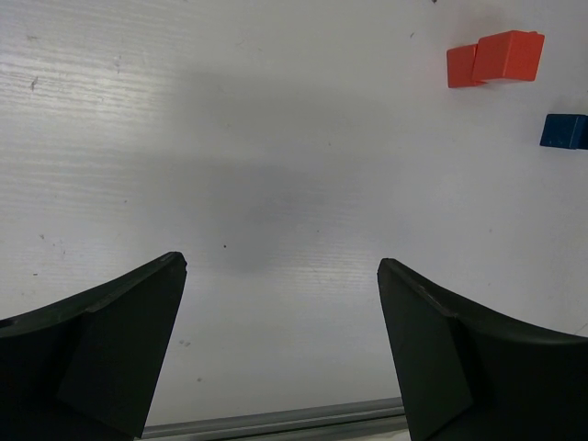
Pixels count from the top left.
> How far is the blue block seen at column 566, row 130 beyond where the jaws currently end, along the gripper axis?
190 millimetres
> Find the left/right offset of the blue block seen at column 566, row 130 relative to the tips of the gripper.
right 250 millimetres
